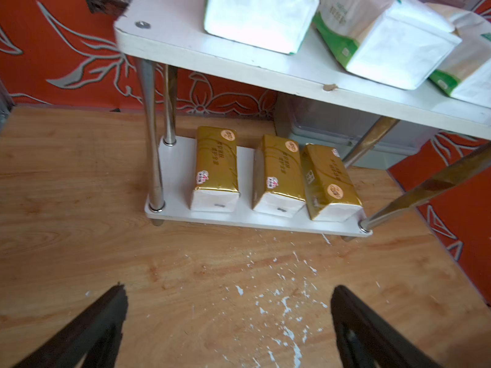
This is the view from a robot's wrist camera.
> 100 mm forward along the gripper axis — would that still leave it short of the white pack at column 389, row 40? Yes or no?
Yes.
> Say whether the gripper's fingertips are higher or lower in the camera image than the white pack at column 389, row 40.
The gripper's fingertips are lower in the camera image.
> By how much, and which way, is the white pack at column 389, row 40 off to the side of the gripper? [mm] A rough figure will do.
Estimate: 147 mm right.
